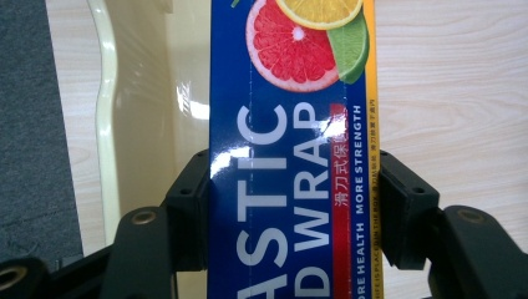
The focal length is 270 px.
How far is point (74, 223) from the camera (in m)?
0.970
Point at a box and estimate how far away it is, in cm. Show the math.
Location: (294, 217)
Opposite edges: (211, 149), (377, 149)
Apparent span = 377 - 211 = 166 px
Physical span ≈ 5.1 cm
Depth = focal length * physical span / apparent span = 270 * 5.1 / 166 = 8.3 cm
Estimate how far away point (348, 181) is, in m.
0.082
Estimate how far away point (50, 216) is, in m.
0.958
